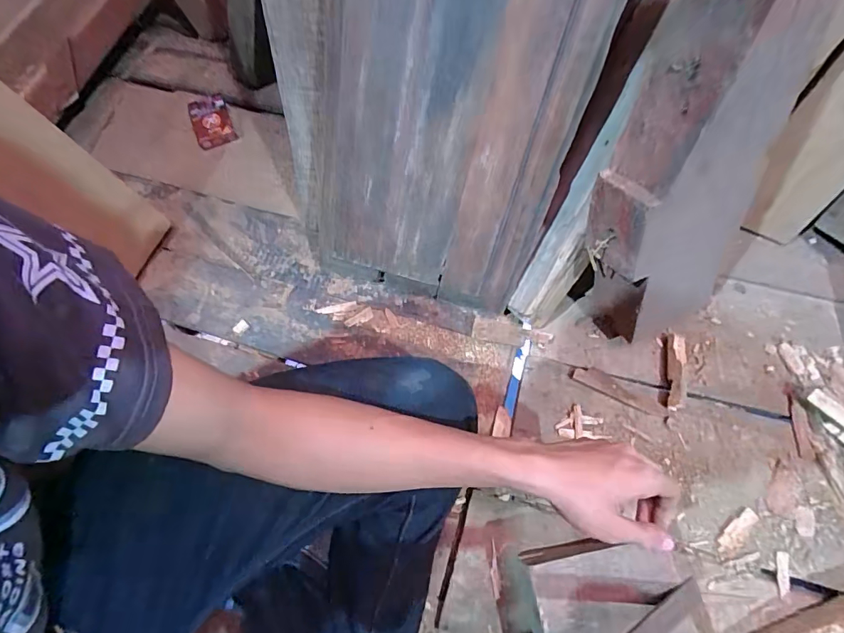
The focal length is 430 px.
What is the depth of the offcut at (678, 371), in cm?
56.9
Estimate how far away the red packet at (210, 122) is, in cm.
73.9
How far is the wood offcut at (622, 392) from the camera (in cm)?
57.1
